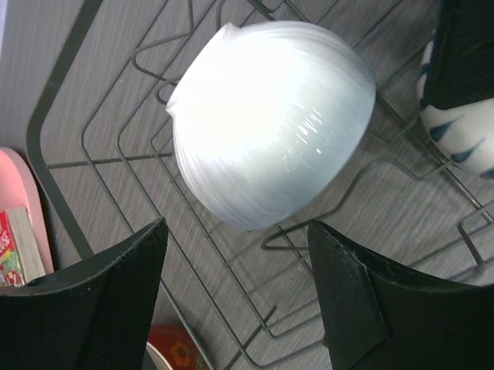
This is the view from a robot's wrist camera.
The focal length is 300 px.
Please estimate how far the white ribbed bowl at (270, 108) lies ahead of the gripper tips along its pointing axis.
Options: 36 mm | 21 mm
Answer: 21 mm
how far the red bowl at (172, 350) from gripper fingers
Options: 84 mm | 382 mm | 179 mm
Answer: 179 mm
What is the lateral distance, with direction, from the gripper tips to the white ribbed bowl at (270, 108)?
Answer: 13 mm to the right
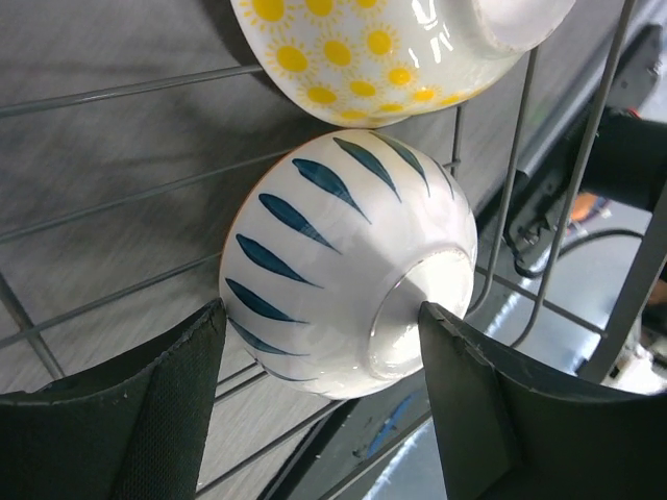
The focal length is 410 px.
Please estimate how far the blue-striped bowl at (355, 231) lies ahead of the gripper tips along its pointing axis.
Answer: 5 mm
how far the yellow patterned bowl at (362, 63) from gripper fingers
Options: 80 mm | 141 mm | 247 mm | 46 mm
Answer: 80 mm
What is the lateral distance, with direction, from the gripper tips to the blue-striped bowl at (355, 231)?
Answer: 10 mm to the right
